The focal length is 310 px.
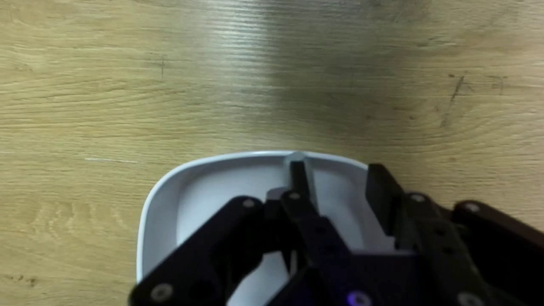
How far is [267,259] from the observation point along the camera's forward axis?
0.878ft

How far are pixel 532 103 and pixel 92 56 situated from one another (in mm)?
360

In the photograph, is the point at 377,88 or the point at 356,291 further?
the point at 377,88

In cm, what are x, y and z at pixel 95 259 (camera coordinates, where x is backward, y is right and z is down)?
(-27.2, -15.6, 9.2)

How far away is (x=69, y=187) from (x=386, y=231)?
0.257m

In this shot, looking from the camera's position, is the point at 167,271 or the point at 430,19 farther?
the point at 430,19

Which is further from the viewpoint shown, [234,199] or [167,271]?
[234,199]

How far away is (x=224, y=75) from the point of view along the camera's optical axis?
25.4 cm

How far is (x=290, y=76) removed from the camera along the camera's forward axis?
0.833ft

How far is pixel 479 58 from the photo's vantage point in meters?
0.252

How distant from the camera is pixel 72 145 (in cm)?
26.2

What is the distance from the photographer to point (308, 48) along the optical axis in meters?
0.251

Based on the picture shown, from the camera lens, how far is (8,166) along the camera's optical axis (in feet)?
0.867

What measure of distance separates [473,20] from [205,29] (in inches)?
8.41

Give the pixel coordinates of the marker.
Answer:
(309, 174)

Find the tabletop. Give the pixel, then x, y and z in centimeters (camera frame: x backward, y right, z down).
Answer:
[85,106], at (-25.8, -15.6, -3.9)

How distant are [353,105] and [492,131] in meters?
0.117

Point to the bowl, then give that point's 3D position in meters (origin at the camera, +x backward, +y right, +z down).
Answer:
(230, 182), at (-0.262, -0.037, 0.024)

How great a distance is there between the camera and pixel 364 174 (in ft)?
0.762

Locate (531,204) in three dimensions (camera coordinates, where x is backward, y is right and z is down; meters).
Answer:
(-0.262, 0.215, 0.042)
